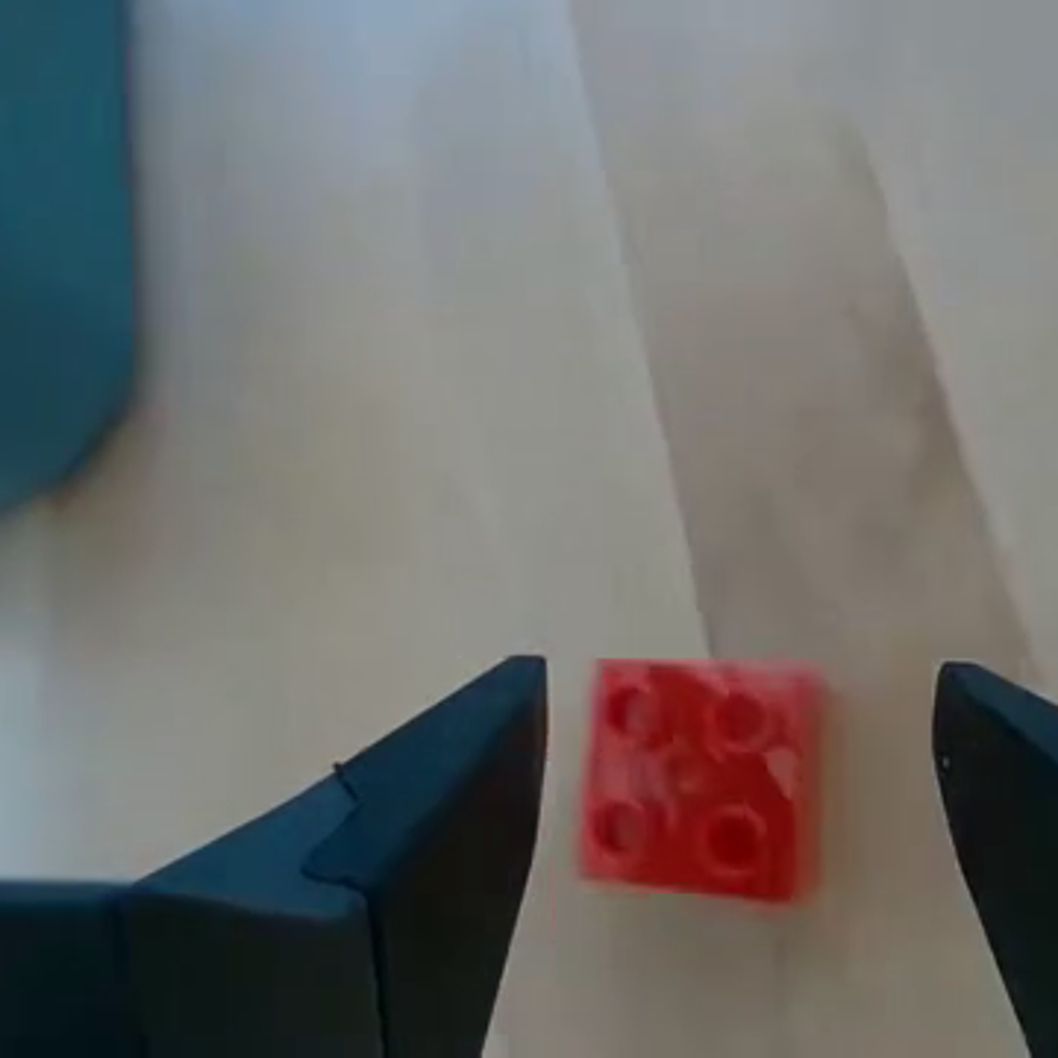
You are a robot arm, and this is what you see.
(1) Determine the physical width of the red block at (x=703, y=724).
Options: 5 cm | 3 cm
Solution: 3 cm
(2) Find the distance between the red block at (x=703, y=724) and the camera.
Options: 29 cm | 14 cm
Solution: 14 cm
